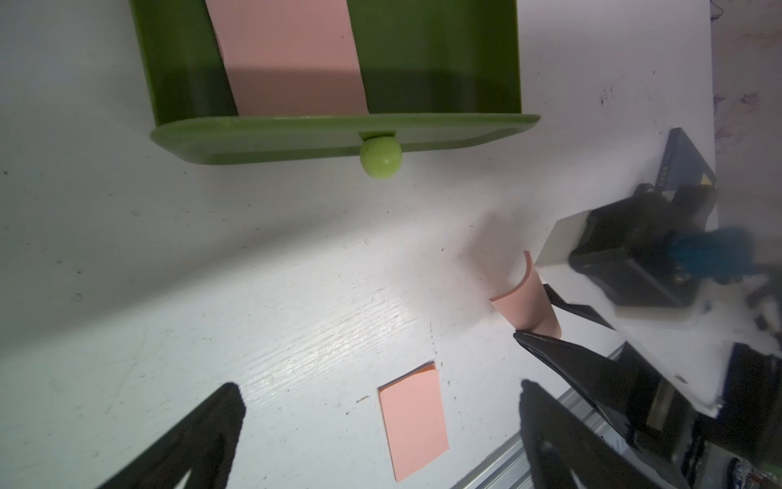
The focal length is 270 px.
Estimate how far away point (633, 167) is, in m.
0.331
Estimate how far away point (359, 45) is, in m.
0.177
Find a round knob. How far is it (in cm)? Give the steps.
Location: (381, 150)
Edges: (359, 157), (401, 157)
Apparent size = 401 - 359 = 42 px
True size ≈ 2.3 cm
Distance from the camera = focal length * true size / apparent size = 270 * 2.3 / 42 = 14.8 cm
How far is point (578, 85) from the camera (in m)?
0.279
